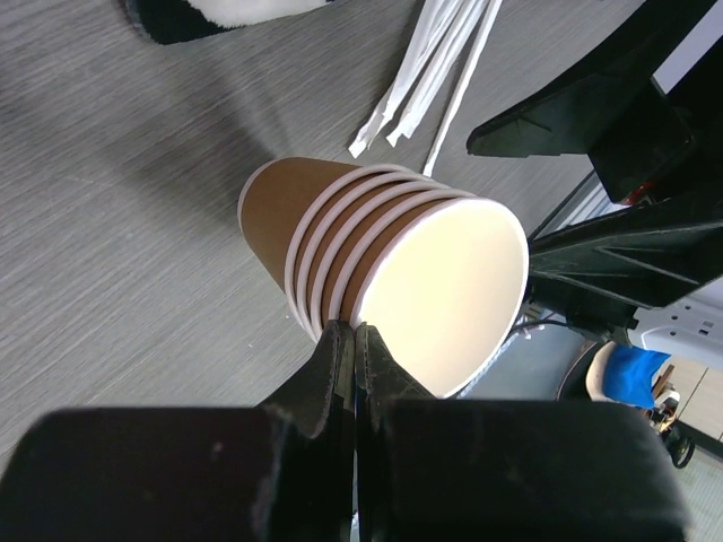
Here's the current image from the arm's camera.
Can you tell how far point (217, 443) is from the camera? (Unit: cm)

3.2 centimetres.

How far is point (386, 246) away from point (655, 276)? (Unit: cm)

14.4 centimetres.

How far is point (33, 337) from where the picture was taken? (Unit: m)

0.225 metres.

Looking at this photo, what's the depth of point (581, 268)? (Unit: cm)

19.9 centimetres.

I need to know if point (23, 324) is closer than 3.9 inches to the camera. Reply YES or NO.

NO.

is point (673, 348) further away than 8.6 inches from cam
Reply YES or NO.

YES.

